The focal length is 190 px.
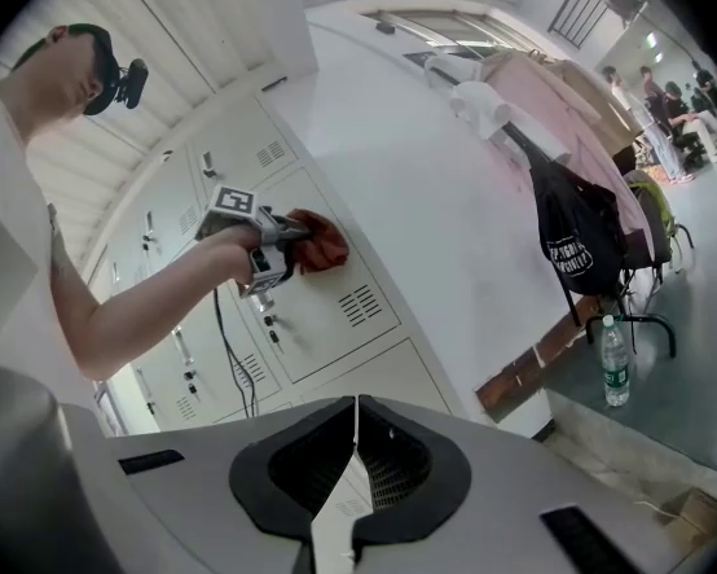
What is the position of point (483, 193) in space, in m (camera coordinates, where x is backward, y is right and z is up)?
(-0.806, 0.590, 0.448)

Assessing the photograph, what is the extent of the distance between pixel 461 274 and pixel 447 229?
0.650ft

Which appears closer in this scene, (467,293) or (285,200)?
(285,200)

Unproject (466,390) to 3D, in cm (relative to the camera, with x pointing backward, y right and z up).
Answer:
(-72.6, 47.6, -44.3)

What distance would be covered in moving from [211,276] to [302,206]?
260mm

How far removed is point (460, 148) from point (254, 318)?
116.2 cm

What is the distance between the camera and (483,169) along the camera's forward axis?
81.5cm

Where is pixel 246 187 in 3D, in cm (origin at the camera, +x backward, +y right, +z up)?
(-42.4, -27.5, 25.3)

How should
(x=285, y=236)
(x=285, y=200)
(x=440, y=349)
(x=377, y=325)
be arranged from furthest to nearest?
1. (x=440, y=349)
2. (x=285, y=200)
3. (x=377, y=325)
4. (x=285, y=236)

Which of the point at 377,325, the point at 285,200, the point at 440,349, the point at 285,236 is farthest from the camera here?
the point at 440,349

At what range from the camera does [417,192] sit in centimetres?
82.3

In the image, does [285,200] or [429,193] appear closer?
[285,200]

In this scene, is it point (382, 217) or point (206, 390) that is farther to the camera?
point (382, 217)

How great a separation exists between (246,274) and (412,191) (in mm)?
812

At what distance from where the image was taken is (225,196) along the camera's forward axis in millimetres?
237

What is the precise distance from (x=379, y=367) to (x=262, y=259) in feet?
0.908

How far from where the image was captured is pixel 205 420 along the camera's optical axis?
13.93 inches

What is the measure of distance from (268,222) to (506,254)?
953 mm

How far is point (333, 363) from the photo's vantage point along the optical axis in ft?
1.177

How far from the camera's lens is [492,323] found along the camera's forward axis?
750 millimetres

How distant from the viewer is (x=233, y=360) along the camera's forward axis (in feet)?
1.214

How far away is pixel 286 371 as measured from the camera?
1.188 ft

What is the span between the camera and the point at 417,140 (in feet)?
2.818
